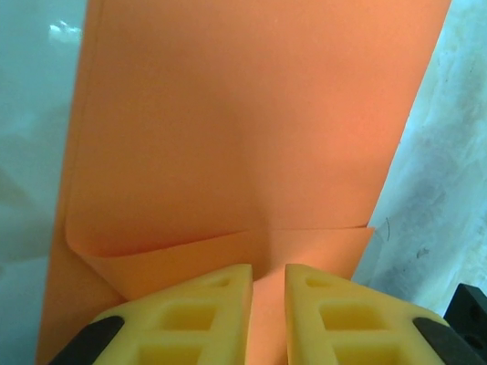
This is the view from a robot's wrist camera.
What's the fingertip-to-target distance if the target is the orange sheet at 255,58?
about 5.6 cm
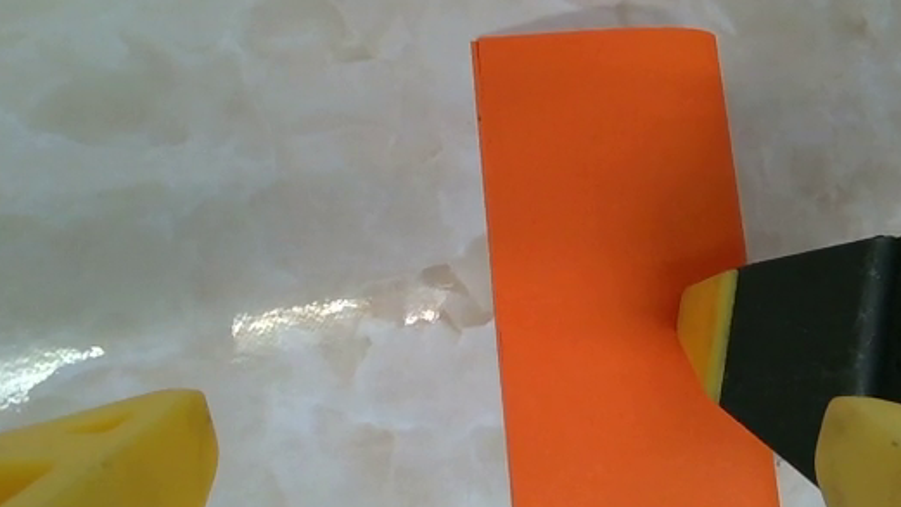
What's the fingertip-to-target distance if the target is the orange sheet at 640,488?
about 14.4 cm
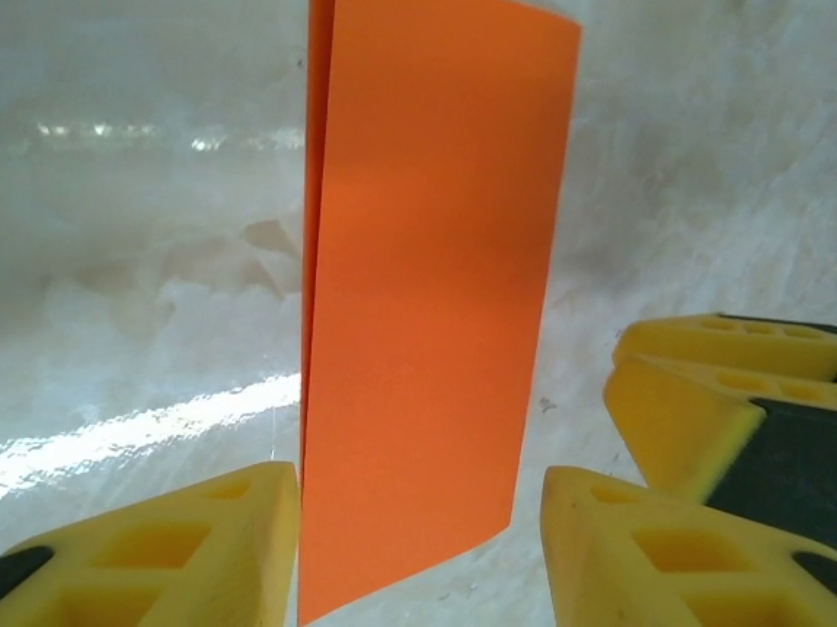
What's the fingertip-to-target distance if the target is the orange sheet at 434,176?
about 9.7 cm
